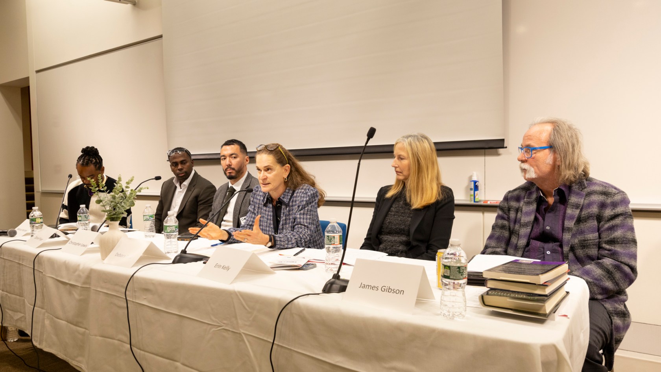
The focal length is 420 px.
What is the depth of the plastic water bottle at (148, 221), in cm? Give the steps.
Opposite edges: (148, 204), (149, 238)
Physical size ~ 20.0 cm
Size in the image = sqrt((149 - 148)**2 + (238 - 204)**2) = 34 px
Depth = focal length * physical size / size in the image = 420 * 20.0 / 34 = 247.1 cm
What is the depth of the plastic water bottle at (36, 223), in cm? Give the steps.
Opposite edges: (33, 206), (35, 235)
Physical size ~ 17.3 cm
Size in the image = sqrt((35 - 33)**2 + (235 - 206)**2) = 29 px
Depth = focal length * physical size / size in the image = 420 * 17.3 / 29 = 250.6 cm
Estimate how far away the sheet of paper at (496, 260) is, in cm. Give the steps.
Opposite edges: (470, 260), (539, 260)
Physical size ~ 24.4 cm
Size in the image = 539 - 470 = 69 px
Depth = focal length * physical size / size in the image = 420 * 24.4 / 69 = 148.5 cm
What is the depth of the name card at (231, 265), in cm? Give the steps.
Opposite edges: (209, 258), (274, 272)
Physical size ~ 23.0 cm
Size in the image = sqrt((274 - 209)**2 + (272 - 258)**2) = 66 px
Depth = focal length * physical size / size in the image = 420 * 23.0 / 66 = 146.4 cm
